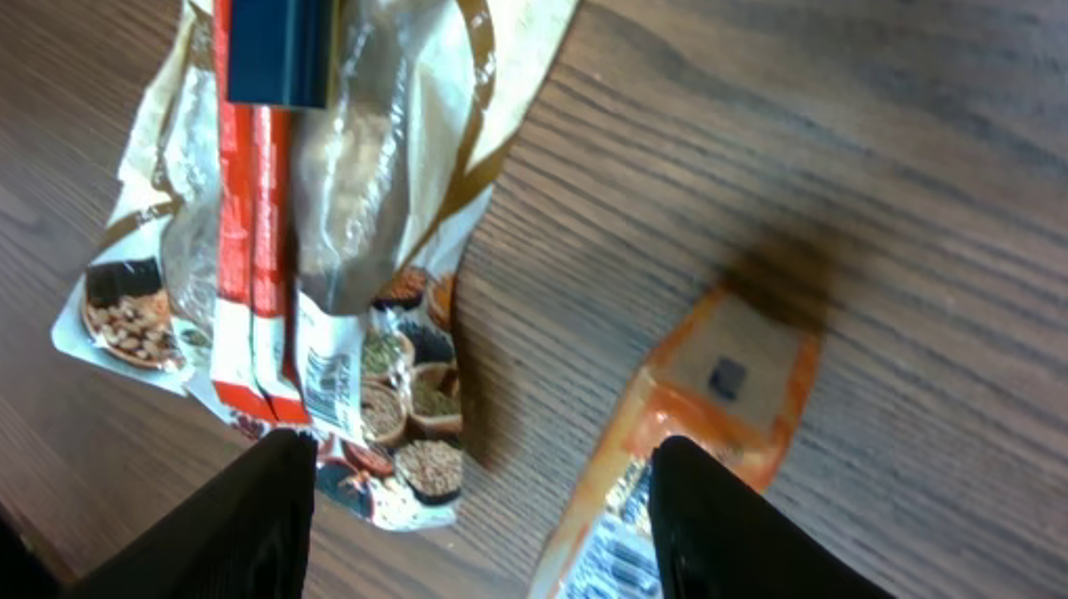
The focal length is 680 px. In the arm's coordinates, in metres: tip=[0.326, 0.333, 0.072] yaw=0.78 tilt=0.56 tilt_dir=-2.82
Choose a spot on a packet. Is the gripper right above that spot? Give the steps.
Packet: pixel (723, 382)
Spot straight below the gripper: (649, 310)
Error right in the picture: about 0.025 m
Error up in the picture: about 0.004 m
Picture right, in the arm's axes = (cos(yaw), sin(yaw)) = (cos(0.78), sin(0.78)) = (0.711, 0.703)
Picture up, in the arm's axes = (-sin(yaw), cos(yaw)) = (-0.703, 0.711)
Move = error right * picture right + error up * picture up = 0.025 * (0.711, 0.703) + 0.004 * (-0.703, 0.711) = (0.015, 0.020) m
Goal = tip + move = (0.326, 0.333) + (0.015, 0.020) = (0.341, 0.353) m
Distance to move = sqrt(0.015^2 + 0.020^2) = 0.025 m
Lined up (within 0.02 m)? 0.025 >= 0.02, so no
